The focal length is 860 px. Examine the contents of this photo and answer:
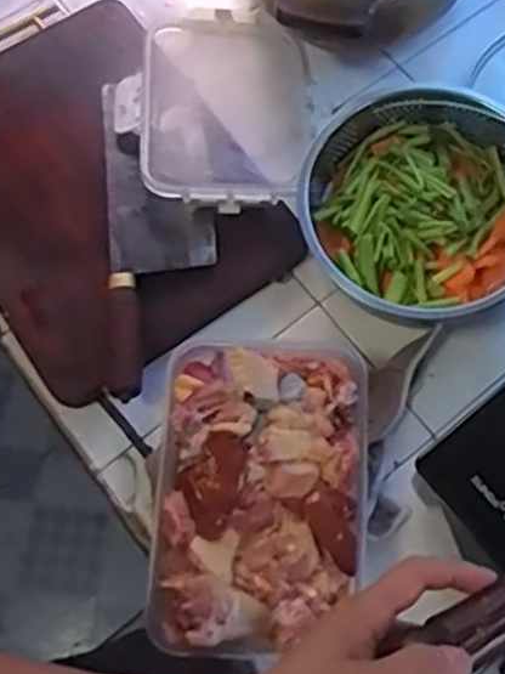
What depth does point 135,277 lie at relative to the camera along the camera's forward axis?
726mm

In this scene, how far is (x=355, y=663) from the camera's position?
40.3 cm

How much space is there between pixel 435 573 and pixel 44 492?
3.511 feet

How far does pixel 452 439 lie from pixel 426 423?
0.262ft

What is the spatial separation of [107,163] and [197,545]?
34.0 cm

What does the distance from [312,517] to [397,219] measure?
255 mm

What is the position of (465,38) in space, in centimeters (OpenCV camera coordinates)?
(21.7, -30.5, 83.9)

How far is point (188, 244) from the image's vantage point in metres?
0.75

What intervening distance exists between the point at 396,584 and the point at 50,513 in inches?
41.90

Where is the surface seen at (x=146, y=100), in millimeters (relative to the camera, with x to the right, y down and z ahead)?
(-97, -216, 777)

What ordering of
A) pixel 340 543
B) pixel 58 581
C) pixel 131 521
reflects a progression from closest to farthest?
pixel 340 543, pixel 131 521, pixel 58 581

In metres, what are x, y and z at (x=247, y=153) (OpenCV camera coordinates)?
(-0.005, -0.166, 0.772)

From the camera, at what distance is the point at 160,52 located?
80.8cm

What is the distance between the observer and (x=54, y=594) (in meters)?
1.38

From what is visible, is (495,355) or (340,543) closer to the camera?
(340,543)

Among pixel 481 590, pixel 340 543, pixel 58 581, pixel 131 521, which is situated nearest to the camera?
pixel 481 590

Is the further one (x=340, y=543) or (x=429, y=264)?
(x=429, y=264)

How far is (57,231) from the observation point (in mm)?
750

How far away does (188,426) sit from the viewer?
2.144 ft

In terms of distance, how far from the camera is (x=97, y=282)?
28.59 inches

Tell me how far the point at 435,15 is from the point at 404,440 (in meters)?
0.40

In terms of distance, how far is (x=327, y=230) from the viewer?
73.8cm
